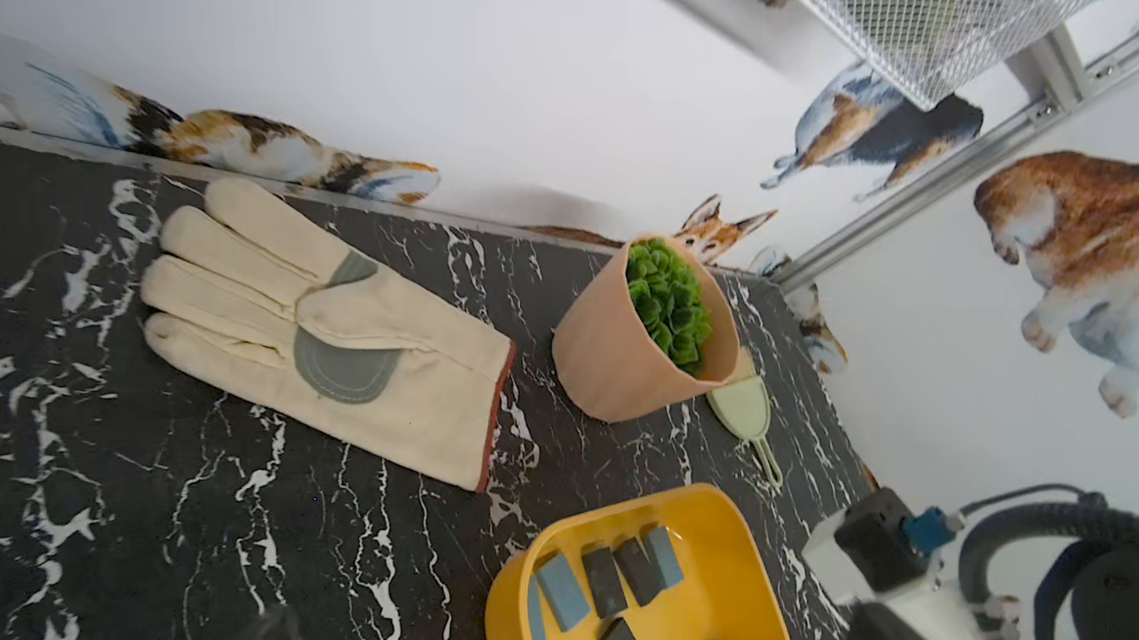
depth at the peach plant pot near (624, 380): 45.0 centimeters.
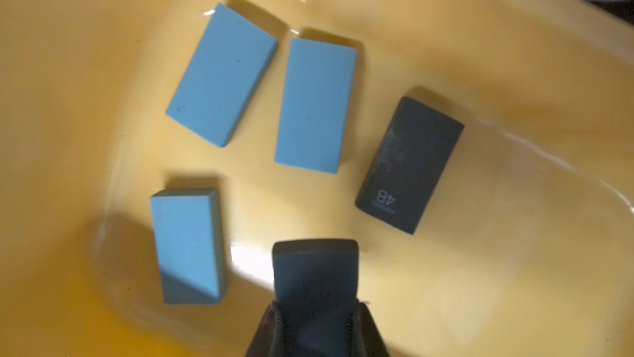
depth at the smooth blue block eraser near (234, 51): 11.2 centimeters.
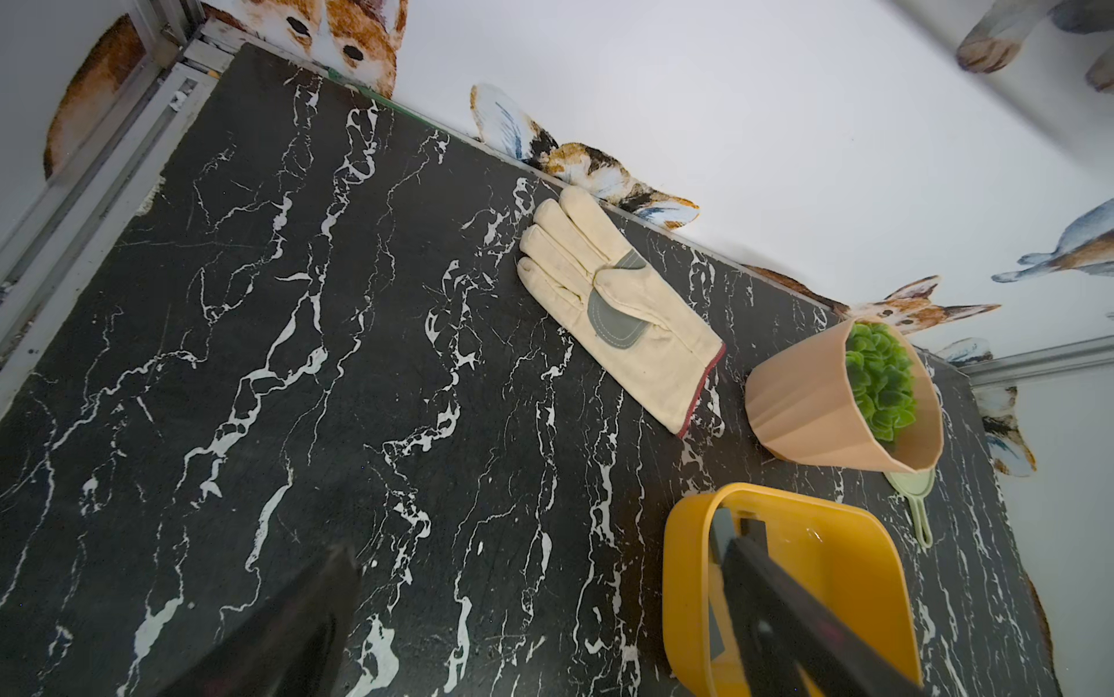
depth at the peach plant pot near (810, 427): 36.4 centimeters.
